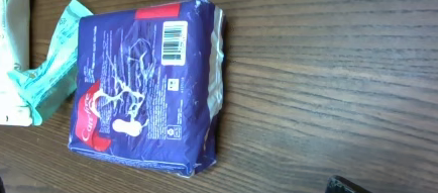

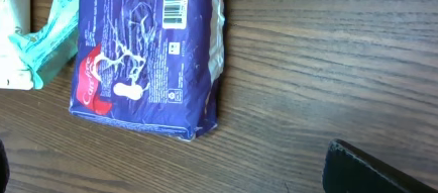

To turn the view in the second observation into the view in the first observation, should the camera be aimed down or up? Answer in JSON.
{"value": "up"}
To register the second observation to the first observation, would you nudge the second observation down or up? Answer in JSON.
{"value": "down"}
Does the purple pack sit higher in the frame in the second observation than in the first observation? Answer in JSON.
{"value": "yes"}
